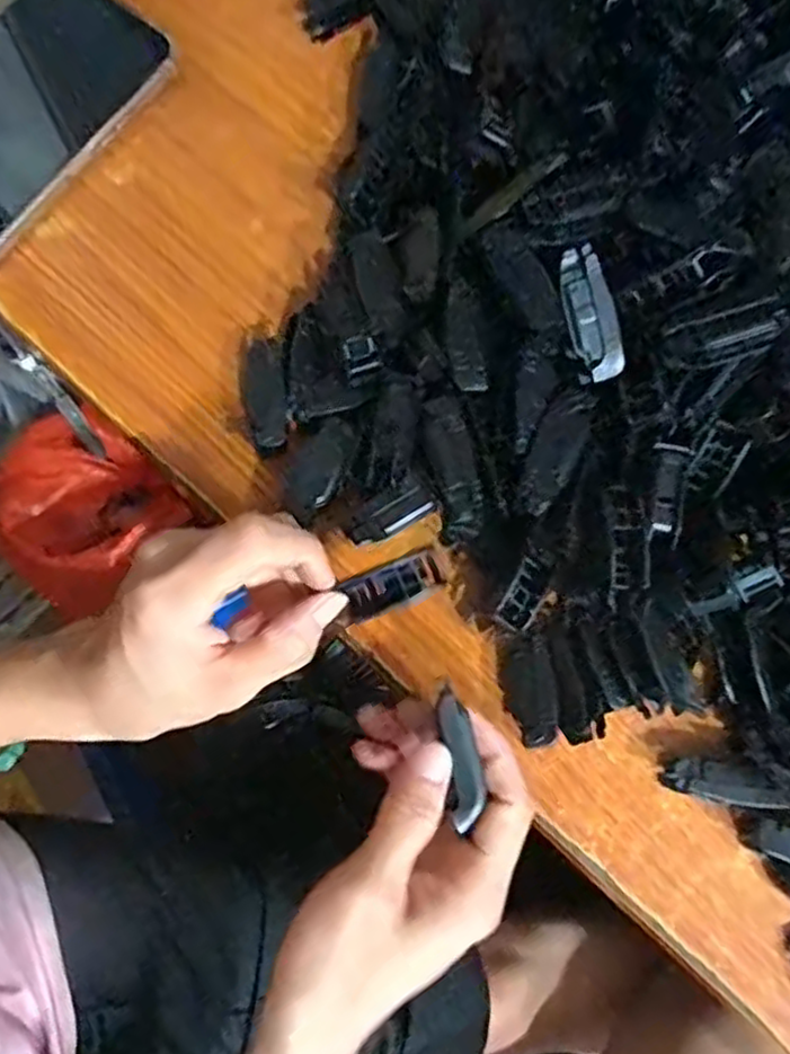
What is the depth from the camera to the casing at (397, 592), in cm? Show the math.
Opposite edges: (340, 619), (444, 576)
True size parallel to the image plane ≈ 4.2 cm
Size in pixels = √((444 − 340)² + (619 − 576)²) = 113 px
Focal length ≈ 780 px
Distance from the camera = focal length × true size / size in pixels = 780 × 4.2 / 113 = 29.0 cm
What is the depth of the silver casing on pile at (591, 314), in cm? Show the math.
Opposite edges: (574, 246), (606, 382)
True size parallel to the image plane ≈ 5.3 cm
Size in pixels = √((606 − 574)² + (382 − 246)²) = 140 px
Distance from the camera = focal length × true size / size in pixels = 780 × 5.3 / 140 = 29.5 cm
